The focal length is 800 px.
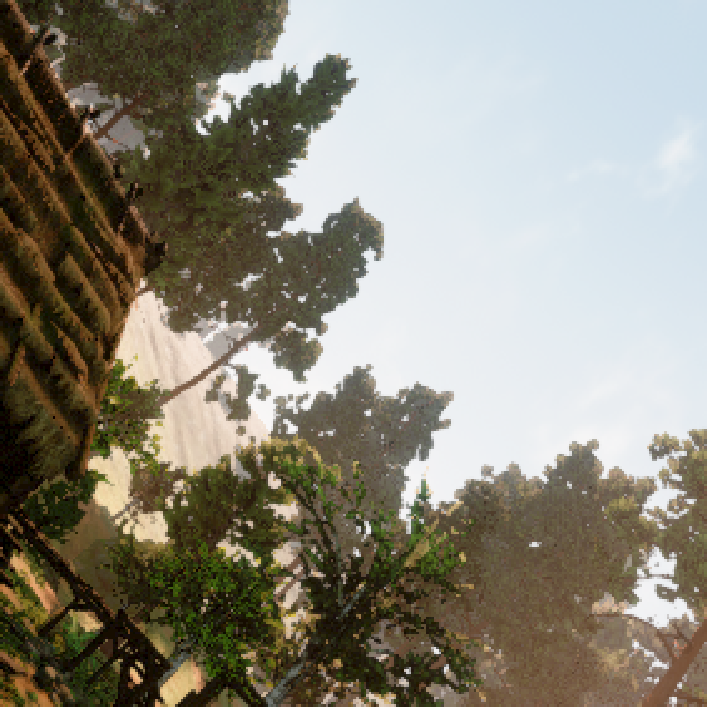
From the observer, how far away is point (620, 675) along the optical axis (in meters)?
74.1

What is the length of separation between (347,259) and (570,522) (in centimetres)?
2822

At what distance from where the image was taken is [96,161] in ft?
50.3

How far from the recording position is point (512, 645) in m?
66.9

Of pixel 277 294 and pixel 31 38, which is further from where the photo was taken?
pixel 277 294

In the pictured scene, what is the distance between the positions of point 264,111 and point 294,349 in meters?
19.0

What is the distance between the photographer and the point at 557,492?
241 feet

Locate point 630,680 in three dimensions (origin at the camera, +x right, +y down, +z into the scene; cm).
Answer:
(2265, 2687, 7377)

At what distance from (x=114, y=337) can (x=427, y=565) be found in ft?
73.4

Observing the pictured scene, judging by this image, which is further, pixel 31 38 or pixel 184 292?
pixel 184 292

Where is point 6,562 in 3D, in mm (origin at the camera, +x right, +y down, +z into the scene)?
(-6497, 3814, 14759)

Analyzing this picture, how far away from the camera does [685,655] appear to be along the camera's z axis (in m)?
61.3

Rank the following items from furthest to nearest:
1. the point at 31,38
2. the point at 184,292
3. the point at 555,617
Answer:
the point at 555,617 > the point at 184,292 > the point at 31,38

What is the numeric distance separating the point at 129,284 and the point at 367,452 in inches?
2308

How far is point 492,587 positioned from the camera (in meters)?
67.6

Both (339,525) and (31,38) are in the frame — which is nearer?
(31,38)

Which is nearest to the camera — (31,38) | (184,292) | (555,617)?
(31,38)

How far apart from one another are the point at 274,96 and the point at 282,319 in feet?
52.4

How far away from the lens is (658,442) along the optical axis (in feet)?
208

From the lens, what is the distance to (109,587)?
4354 centimetres

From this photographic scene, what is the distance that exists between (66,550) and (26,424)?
33488mm

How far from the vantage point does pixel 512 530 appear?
7032cm

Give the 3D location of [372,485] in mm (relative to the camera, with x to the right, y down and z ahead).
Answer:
(1251, 11619, 76007)
